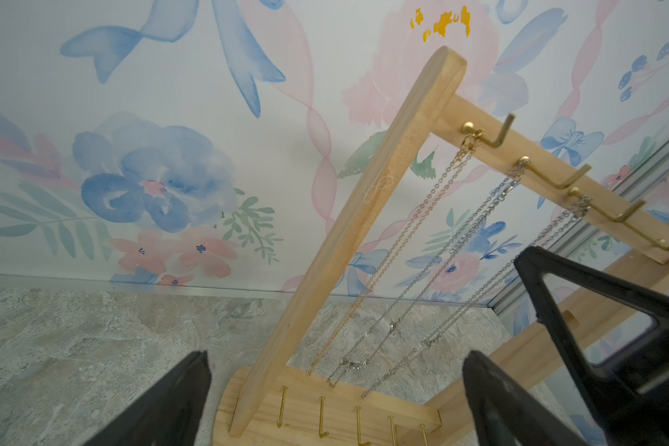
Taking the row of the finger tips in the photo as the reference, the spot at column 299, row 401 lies below it.
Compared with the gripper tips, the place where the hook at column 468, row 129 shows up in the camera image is higher.
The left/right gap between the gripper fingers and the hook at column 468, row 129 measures 6.9 cm right.
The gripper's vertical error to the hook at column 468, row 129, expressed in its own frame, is 5.8 cm up.
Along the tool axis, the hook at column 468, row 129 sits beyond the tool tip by 8.2 cm.
